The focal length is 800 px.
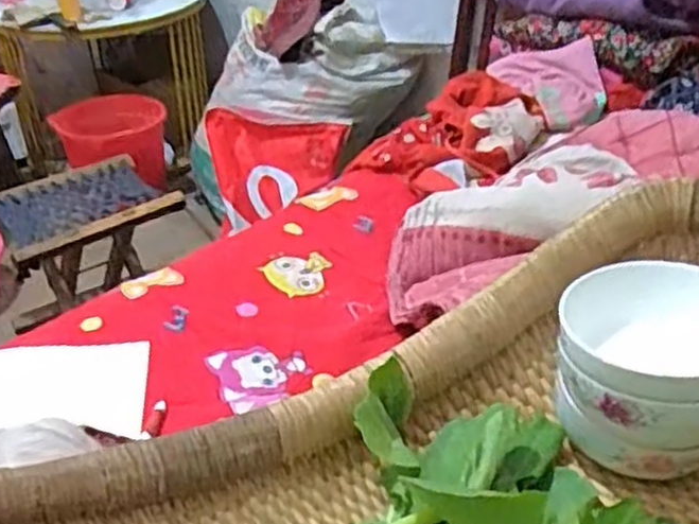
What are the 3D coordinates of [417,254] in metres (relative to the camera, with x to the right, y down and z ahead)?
(0.069, -0.008, 0.830)

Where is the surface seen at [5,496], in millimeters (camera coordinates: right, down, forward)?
(-184, 126, 415)

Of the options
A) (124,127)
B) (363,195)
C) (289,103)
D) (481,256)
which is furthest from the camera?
(124,127)

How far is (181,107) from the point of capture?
2.36m

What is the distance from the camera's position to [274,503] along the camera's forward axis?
20.37 inches

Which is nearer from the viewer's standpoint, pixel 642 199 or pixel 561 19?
pixel 642 199

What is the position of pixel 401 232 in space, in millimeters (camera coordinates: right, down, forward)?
(54, -30, 847)

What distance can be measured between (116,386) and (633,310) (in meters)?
0.46

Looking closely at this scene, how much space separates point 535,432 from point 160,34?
2.03 m

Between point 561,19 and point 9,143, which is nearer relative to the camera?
point 561,19

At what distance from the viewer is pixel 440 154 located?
3.460 feet

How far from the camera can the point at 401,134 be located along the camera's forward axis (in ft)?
3.58

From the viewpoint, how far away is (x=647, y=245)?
66.9 cm

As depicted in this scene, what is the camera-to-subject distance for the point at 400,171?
1063 millimetres

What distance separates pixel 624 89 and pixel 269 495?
36.51 inches

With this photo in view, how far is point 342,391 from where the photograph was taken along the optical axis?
55.8 centimetres

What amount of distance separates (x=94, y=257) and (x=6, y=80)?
79.7cm

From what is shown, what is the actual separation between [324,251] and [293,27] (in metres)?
0.92

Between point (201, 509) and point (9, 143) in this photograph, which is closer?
point (201, 509)

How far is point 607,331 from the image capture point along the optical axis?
2.019ft

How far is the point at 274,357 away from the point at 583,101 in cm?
67.8

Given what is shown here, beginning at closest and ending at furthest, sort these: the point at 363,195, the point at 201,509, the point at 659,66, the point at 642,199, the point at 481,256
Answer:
the point at 201,509 → the point at 642,199 → the point at 481,256 → the point at 363,195 → the point at 659,66

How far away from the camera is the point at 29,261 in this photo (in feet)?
4.29
